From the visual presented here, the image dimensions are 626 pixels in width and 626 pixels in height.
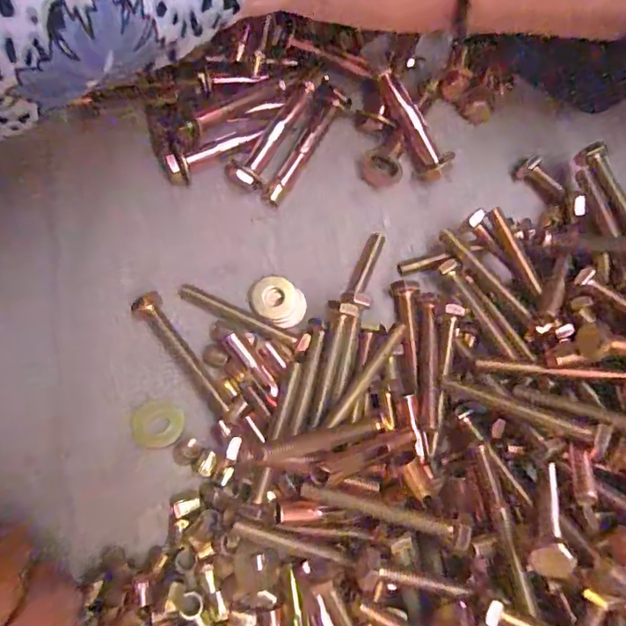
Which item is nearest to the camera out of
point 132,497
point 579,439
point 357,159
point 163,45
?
point 163,45

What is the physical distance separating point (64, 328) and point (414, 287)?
15.6cm

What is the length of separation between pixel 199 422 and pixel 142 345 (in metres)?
0.04

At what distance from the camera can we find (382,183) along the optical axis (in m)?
0.27

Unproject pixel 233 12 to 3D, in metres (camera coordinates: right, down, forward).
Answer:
(-0.024, -0.092, 0.165)

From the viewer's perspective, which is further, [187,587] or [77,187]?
[77,187]

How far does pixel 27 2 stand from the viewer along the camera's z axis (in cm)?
12.3

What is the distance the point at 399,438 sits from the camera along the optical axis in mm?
214

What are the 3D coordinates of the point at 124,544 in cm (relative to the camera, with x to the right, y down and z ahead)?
(-7.8, 9.6, 22.3)

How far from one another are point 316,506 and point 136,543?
0.08 metres

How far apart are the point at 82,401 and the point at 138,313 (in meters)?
0.04

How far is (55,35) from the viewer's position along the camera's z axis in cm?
13.1

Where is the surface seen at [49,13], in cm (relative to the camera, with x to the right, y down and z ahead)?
(-6.2, -7.0, 12.7)

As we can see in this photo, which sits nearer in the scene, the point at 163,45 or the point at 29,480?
the point at 163,45

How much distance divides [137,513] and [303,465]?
0.07m

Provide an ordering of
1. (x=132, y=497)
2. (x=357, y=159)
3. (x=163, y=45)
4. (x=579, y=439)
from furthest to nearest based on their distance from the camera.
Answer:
(x=357, y=159)
(x=132, y=497)
(x=579, y=439)
(x=163, y=45)

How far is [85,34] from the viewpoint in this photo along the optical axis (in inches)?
5.33

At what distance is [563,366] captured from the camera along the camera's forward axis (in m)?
0.22

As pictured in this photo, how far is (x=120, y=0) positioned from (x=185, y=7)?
0.065 ft

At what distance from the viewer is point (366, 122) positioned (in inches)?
10.37

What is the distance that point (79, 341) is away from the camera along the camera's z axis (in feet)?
0.77

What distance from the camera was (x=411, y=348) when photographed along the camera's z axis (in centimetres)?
24.2

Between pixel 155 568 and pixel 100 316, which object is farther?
pixel 100 316
